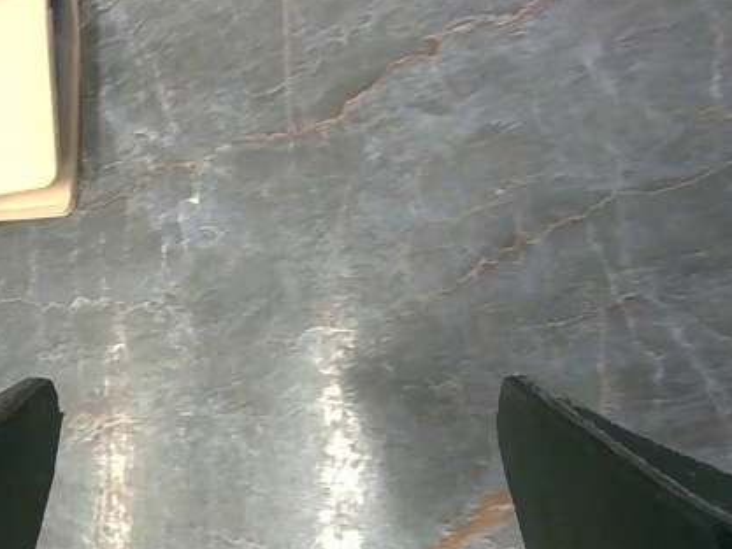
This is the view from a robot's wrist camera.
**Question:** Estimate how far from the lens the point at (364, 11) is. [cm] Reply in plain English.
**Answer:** The distance from the camera to the point at (364, 11) is 21.6 cm.

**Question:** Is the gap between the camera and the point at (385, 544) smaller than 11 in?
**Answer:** yes

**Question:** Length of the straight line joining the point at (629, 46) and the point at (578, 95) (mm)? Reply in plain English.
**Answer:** The vector from the point at (629, 46) to the point at (578, 95) has a length of 16 mm.

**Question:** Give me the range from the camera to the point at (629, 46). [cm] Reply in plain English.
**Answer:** The point at (629, 46) sits 19.1 cm from the camera.

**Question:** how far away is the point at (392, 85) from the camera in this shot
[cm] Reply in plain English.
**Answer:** The camera sees the point at (392, 85) at a depth of 21.1 cm.

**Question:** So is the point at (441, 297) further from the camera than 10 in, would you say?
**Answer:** no

